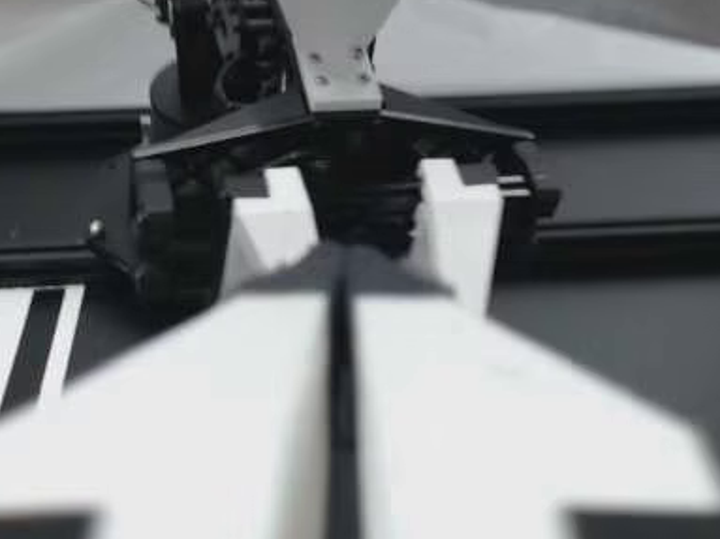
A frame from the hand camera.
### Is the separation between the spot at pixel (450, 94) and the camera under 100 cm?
Yep.

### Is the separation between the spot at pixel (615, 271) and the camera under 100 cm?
Yep.

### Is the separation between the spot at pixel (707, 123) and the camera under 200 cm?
Yep.

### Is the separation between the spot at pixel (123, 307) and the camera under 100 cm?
Yep.

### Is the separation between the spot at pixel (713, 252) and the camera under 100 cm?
Yep.

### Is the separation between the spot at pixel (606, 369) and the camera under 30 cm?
Nope.

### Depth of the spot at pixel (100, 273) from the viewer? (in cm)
~64.4 cm.

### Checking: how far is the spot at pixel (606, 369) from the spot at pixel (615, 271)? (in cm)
~8.5 cm.

